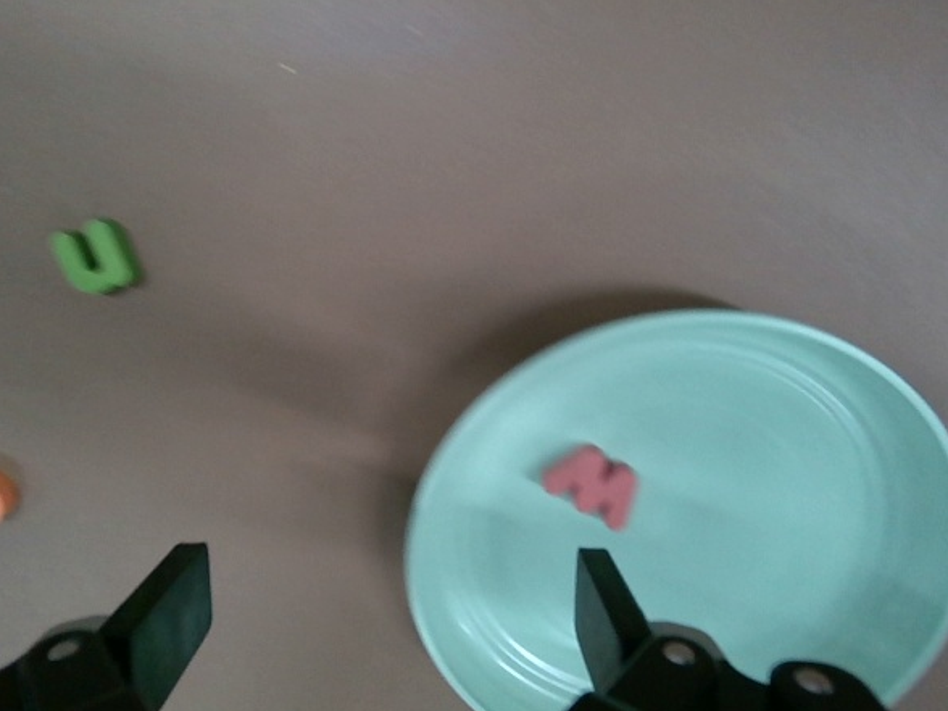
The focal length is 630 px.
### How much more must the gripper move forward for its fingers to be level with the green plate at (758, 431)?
2.6 in.

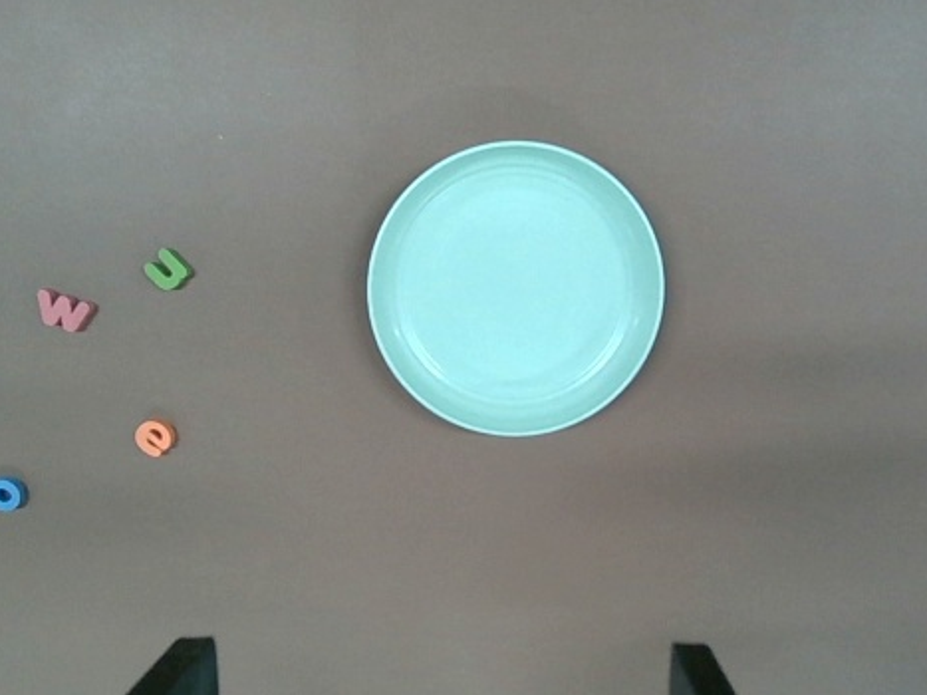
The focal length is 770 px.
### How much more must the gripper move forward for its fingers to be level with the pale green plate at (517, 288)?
15.0 in.

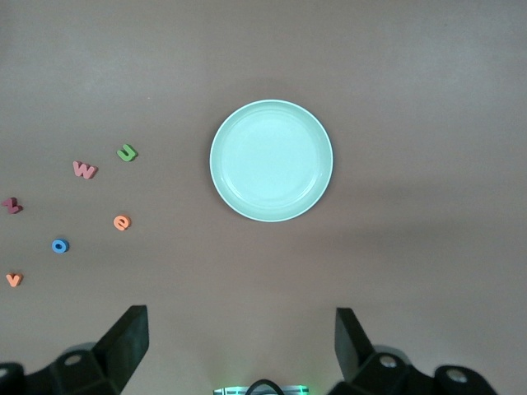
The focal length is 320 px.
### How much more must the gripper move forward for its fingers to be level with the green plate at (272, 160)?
15.0 in.

